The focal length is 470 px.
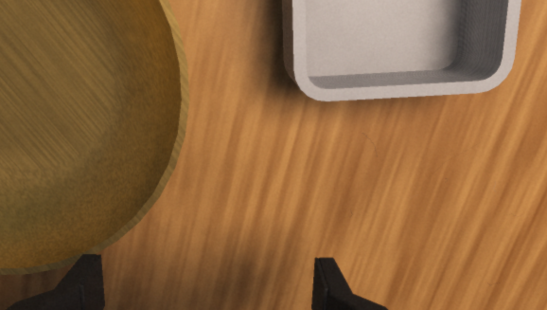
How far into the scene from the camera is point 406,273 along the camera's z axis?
246mm

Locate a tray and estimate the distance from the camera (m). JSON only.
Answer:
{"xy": [400, 12], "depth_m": 0.206}

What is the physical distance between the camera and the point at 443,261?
0.806ft

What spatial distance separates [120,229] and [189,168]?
47 millimetres

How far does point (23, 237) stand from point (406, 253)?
0.182 m

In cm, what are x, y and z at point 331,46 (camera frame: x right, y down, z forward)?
(2.5, -4.7, 20.7)

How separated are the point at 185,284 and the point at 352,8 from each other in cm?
15.5

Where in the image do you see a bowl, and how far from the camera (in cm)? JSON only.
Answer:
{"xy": [6, 94], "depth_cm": 20.1}

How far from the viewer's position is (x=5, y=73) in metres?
0.198

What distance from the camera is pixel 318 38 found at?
20.6cm

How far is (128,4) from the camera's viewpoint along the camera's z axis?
0.183 metres

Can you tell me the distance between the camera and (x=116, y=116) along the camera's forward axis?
205 mm

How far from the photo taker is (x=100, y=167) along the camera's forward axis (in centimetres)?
20.7

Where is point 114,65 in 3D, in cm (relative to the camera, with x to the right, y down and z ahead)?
(-6.9, -3.8, 20.1)

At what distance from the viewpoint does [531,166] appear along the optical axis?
23.4cm
